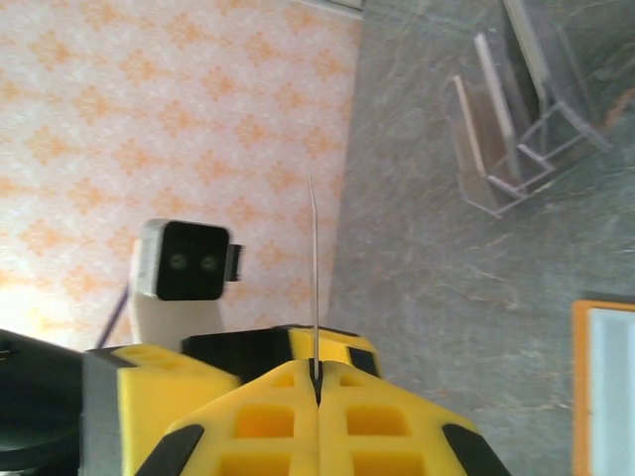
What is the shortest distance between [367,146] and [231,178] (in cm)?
25.0

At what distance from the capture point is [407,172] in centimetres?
45.2

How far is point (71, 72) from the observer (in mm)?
589

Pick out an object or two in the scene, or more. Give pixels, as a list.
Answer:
- clear stand (526, 110)

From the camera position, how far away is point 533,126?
0.692 feet

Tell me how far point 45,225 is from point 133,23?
0.346 metres

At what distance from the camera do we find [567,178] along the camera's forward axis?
25.3 centimetres

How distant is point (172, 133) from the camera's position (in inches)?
25.22

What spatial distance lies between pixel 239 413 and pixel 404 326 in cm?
38.4

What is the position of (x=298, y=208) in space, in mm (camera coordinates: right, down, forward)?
(-43, -48, 714)

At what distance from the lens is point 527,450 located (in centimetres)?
26.4

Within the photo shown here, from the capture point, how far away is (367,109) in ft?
1.910

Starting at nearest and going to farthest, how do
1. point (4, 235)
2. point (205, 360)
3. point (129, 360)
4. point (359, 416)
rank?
point (359, 416) < point (129, 360) < point (205, 360) < point (4, 235)

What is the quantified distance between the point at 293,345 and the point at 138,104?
0.565m

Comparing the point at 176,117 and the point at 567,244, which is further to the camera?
the point at 176,117

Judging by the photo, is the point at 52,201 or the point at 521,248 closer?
the point at 521,248

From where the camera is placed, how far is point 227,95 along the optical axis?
660 millimetres

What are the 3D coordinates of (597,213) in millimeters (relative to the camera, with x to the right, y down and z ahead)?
(167, -13, 232)
